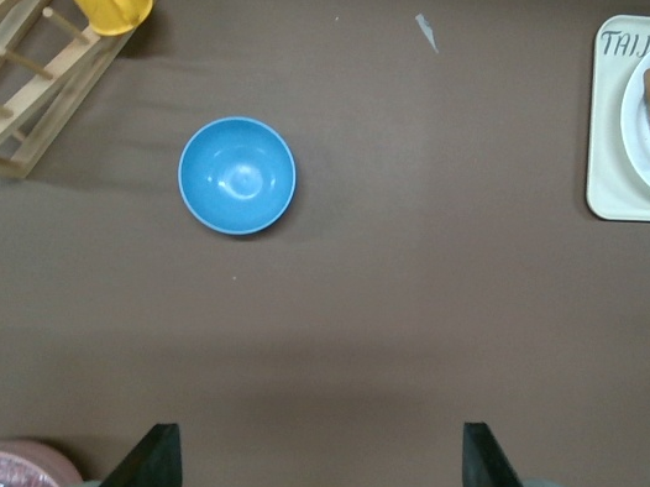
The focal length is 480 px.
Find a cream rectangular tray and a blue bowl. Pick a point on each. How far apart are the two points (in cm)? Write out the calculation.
Cream rectangular tray: at (617, 194), depth ≈ 63.2 cm
Blue bowl: at (235, 163), depth ≈ 58.6 cm
Gap in the image plane ≈ 49.6 cm
Depth gap = 63.2 − 58.6 = 4.6 cm
Total distance = √(gap in the image plane² + depth gap²) = √(49.6² + 4.6²) = 49.8 cm
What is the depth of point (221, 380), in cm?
61.2
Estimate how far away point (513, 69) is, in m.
0.617
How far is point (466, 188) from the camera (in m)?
0.620
